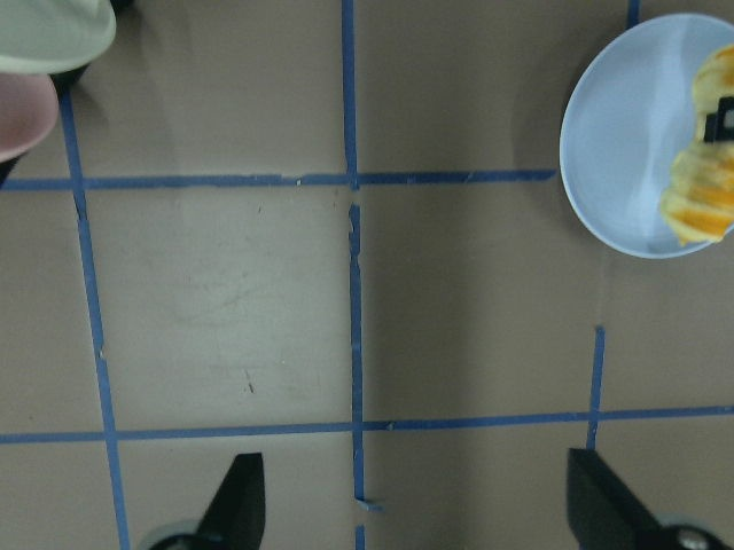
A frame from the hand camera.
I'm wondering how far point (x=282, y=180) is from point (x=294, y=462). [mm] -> 290 millimetres
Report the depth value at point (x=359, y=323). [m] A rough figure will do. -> 0.52 metres
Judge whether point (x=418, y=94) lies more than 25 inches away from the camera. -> no
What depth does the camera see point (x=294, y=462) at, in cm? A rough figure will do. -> 56 centimetres
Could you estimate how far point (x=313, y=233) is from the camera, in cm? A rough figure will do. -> 49 centimetres
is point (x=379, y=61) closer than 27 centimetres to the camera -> no
